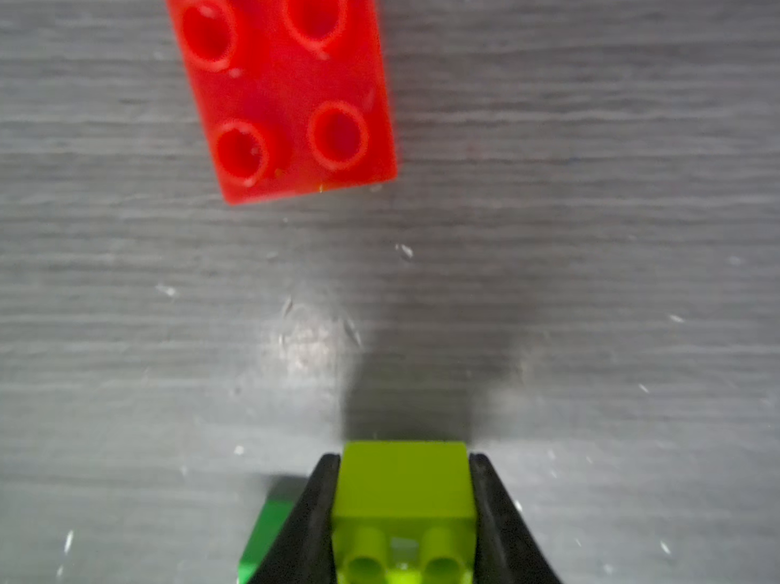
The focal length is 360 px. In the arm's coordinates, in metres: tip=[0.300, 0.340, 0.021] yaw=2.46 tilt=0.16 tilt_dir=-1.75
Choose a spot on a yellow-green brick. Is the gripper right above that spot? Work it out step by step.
Yellow-green brick: at (404, 489)
Spot straight below the gripper: (417, 472)
Offset right in the image ≈ -0.002 m
Offset up in the image ≈ 0.009 m (measured parallel to the ground, though from here the point appears below the landing spot)
Image right, in the arm's axes = (cos(yaw), sin(yaw)) = (cos(2.46), sin(2.46)) = (-0.777, 0.630)
Image up, in the arm's axes = (-sin(yaw), cos(yaw)) = (-0.630, -0.777)
Move = offset right × image right + offset up × image up = -0.002 × (-0.777, 0.630) + 0.009 × (-0.630, -0.777) = (-0.004, -0.008) m
Target = tip + move = (0.300, 0.340) + (-0.004, -0.008) = (0.296, 0.332) m
Distance to move = √((-0.004)² + (-0.008)²) = 0.009 m
Lined up (within 0.02 m)? 0.009 < 0.02, so yes
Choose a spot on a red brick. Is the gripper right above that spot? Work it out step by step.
Red brick: at (282, 73)
Spot straight below the gripper: (417, 472)
Offset right in the image ≈ -0.022 m
Offset up in the image ≈ 0.087 m
Image right, in the arm's axes = (cos(yaw), sin(yaw)) = (cos(2.46), sin(2.46)) = (-0.777, 0.630)
Image up, in the arm's axes = (-sin(yaw), cos(yaw)) = (-0.630, -0.777)
Move = offset right × image right + offset up × image up = -0.022 × (-0.777, 0.630) + 0.087 × (-0.630, -0.777) = (-0.038, -0.081) m
Target = tip + move = (0.300, 0.340) + (-0.038, -0.081) = (0.262, 0.259) m
Distance to move = √((-0.038)² + (-0.081)²) = 0.089 m
Lined up (within 0.02 m)? 0.089 ≥ 0.02, so no
